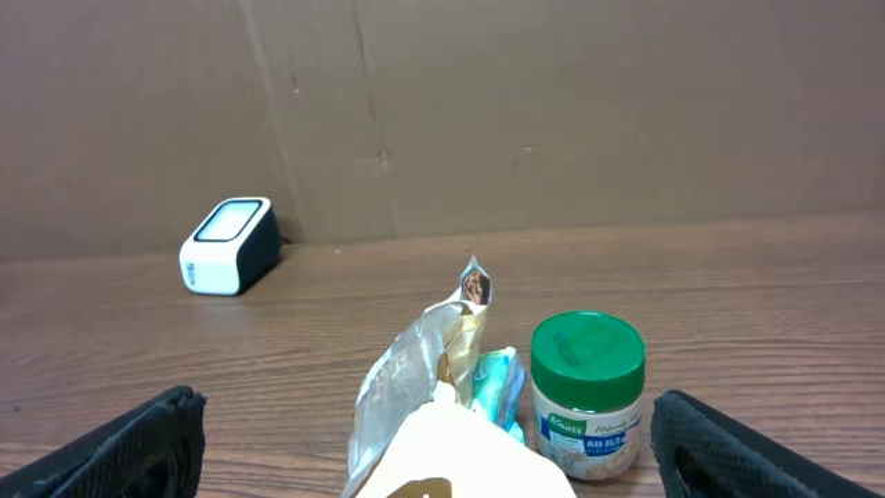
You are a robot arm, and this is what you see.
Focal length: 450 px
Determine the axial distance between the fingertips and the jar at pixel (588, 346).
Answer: 0.143 metres
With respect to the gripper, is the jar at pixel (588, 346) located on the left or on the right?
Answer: right
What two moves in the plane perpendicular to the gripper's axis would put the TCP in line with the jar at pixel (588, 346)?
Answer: 0.087 metres to the right; 0.091 metres down
